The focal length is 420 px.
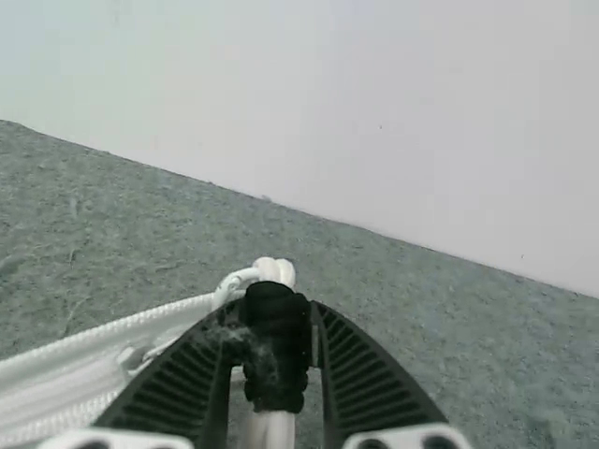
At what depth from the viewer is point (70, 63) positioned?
0.457 meters

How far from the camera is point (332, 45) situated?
0.400 m

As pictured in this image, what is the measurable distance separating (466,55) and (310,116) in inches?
6.28

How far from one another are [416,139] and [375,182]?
0.066 metres

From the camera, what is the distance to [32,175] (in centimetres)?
45.4

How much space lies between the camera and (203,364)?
0.326ft

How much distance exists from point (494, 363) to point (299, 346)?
12.57 inches

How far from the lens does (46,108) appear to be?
19.27 inches

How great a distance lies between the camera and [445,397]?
337 millimetres

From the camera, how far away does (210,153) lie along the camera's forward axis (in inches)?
19.36

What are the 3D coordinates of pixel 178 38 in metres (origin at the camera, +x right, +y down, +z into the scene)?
(-0.130, -0.187, 0.425)

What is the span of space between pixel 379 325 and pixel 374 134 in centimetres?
19.7

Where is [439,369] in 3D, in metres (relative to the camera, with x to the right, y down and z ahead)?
(0.111, 0.121, 0.356)

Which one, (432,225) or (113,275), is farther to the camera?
(432,225)

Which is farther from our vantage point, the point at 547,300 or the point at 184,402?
the point at 547,300

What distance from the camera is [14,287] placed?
0.336 m

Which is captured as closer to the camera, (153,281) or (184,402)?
(184,402)
